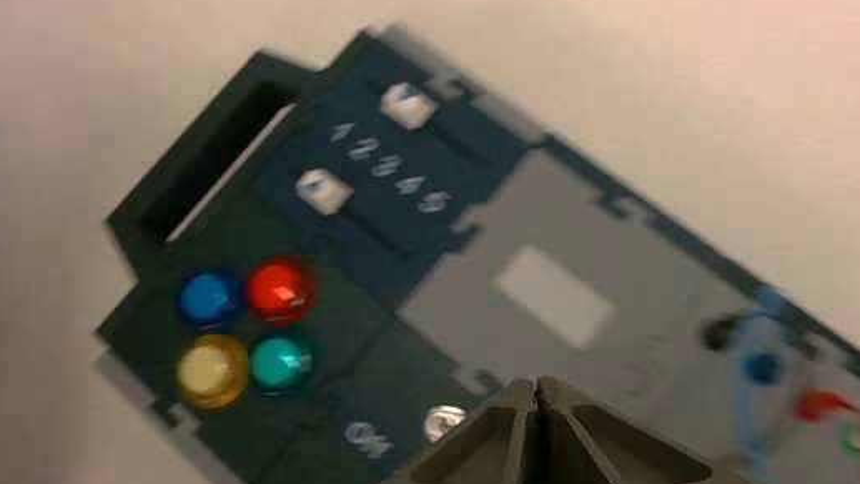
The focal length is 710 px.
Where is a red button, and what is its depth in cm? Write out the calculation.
Pixel: (281, 280)
Opposite edges: (247, 291), (313, 291)
Size in the image = 313 - 247 = 66 px
Actual size ≈ 3.0 cm
Distance from the camera = focal length × actual size / size in the image = 710 × 3.0 / 66 = 32.3 cm
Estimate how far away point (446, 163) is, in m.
0.33
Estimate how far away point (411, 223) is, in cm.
32.4
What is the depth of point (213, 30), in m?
0.46
